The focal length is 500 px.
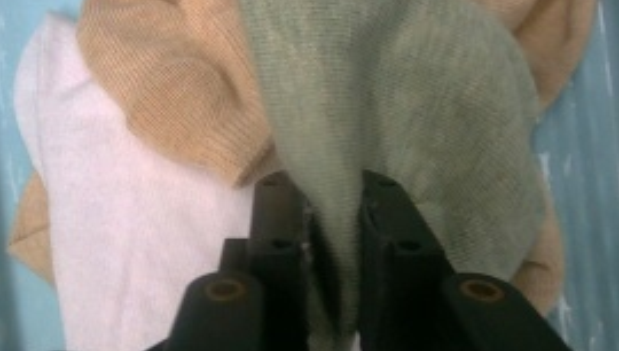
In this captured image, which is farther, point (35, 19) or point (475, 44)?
point (35, 19)

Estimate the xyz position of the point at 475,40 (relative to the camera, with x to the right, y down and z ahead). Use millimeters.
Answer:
(29, -24, 90)

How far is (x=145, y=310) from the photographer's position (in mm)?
111

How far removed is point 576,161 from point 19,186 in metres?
0.152

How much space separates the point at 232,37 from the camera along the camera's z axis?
0.119 meters

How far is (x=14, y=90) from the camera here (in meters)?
0.130

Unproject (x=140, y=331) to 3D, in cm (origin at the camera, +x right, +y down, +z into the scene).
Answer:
(-3.9, 3.6, 11.0)

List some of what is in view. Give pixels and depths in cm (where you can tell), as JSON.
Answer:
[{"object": "green sock", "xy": [397, 111]}, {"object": "white sock", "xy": [120, 260], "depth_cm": 11.2}, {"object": "tan sock", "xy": [166, 76], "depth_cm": 11.1}]

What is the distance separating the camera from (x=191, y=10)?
0.123m

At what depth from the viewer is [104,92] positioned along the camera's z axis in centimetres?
11.8

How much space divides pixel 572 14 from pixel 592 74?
21mm

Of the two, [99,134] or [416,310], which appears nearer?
[416,310]

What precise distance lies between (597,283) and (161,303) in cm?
11.3

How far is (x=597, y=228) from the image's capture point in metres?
0.137

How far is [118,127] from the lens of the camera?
0.379ft

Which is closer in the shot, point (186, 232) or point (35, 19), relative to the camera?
point (186, 232)

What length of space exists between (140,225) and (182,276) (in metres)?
0.015

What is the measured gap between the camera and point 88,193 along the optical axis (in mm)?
114
